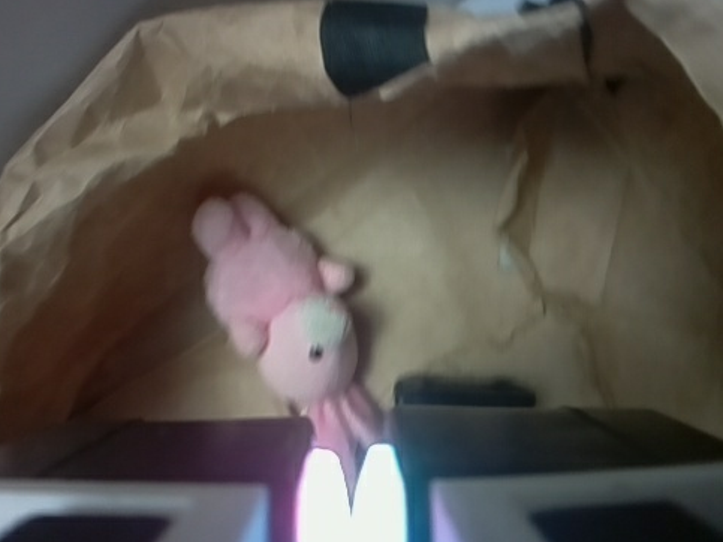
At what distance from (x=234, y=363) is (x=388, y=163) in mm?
100

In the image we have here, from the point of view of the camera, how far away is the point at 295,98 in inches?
3.83

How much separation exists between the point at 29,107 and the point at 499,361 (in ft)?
0.55

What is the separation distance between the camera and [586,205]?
180mm

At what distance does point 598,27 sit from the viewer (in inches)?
3.08

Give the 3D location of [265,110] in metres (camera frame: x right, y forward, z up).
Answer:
(-0.021, 0.108, 0.036)

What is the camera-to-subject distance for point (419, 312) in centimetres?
19.1

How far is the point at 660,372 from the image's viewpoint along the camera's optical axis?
174 mm

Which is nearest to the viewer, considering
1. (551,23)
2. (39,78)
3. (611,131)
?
(551,23)

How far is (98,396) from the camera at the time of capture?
0.20 metres

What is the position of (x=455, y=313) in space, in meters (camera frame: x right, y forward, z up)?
(0.036, 0.189, -0.016)

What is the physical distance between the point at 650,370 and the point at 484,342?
0.06 metres

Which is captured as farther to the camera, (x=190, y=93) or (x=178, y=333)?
(x=178, y=333)

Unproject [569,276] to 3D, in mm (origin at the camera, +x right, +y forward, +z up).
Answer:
(75, 181, -2)

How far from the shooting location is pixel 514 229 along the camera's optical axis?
0.18 metres

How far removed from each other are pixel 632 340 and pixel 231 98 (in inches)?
6.13

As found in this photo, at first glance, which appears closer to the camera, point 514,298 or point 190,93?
point 190,93

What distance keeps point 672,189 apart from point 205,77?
156 mm

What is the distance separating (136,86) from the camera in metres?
0.11

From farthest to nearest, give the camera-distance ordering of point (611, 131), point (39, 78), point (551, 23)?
point (611, 131) > point (39, 78) > point (551, 23)

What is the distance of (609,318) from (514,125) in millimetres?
78

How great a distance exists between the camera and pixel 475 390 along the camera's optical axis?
18.6 cm

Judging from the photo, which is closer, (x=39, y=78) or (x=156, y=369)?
(x=39, y=78)
